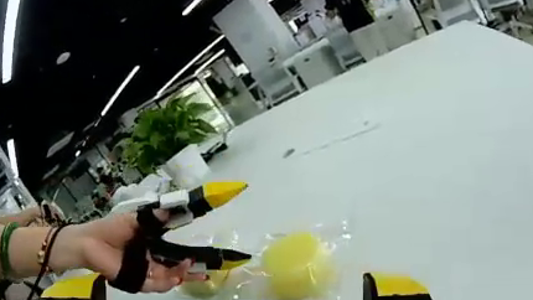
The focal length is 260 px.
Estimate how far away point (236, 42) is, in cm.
516.8
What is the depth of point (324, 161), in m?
0.498
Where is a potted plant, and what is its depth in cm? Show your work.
Pixel: (170, 130)
Opposite edges: (163, 166), (188, 96)
Apparent size = √((188 - 163)² + (166 - 96)²) = 74 px
True size ≈ 27.7 cm
Depth = focal length · true size / apparent size = 260 · 27.7 / 74 = 97.3 cm
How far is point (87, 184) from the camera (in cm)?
522.7
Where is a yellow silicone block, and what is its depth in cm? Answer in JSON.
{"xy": [296, 263], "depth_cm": 25.8}
